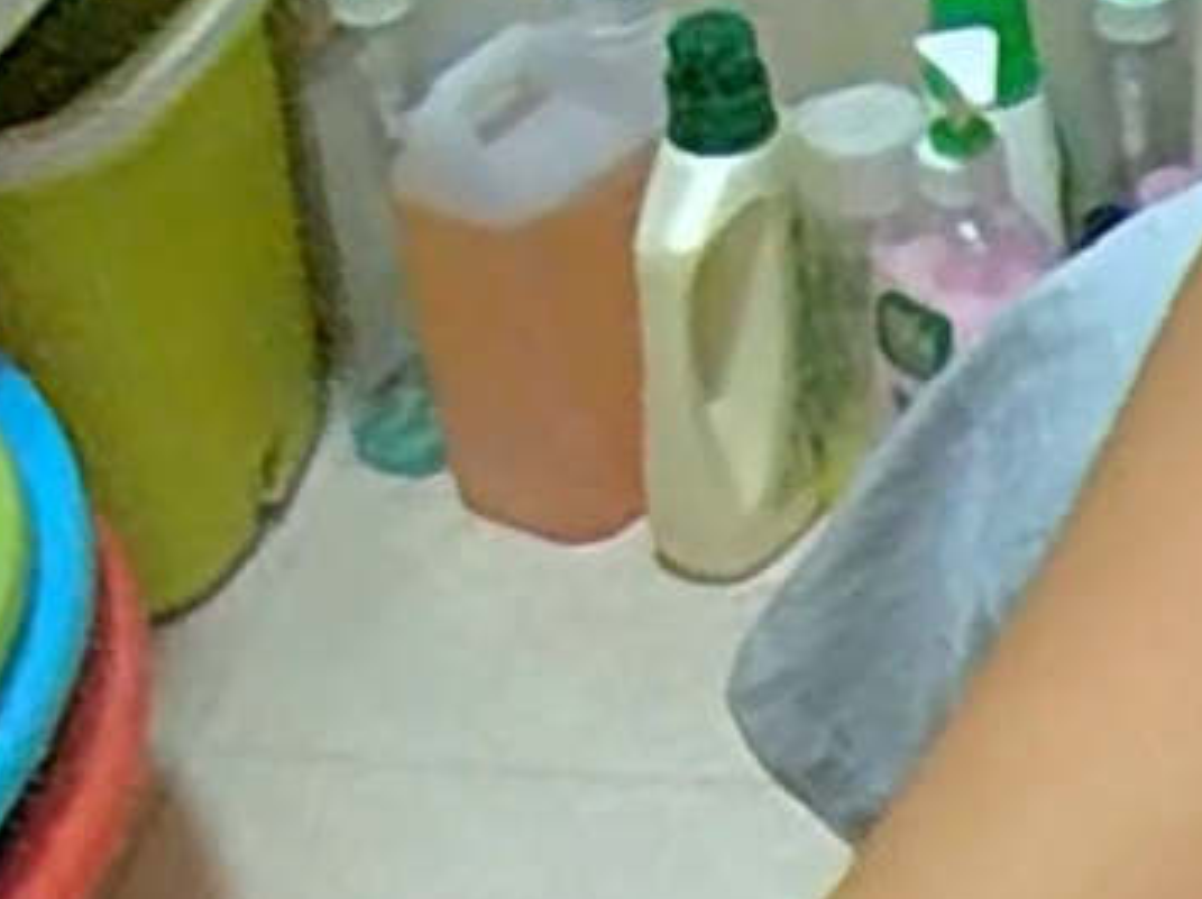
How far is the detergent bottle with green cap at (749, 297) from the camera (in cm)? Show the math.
Edge pixels: (735, 9), (756, 575)
Actual size ≈ 24.9 cm
Apparent size = √((756 - 735)² + (575 - 9)²) = 566 px
Focal length ≈ 2480 px
Depth = focal length · actual size / apparent size = 2480 · 24.9 / 566 = 109.1 cm
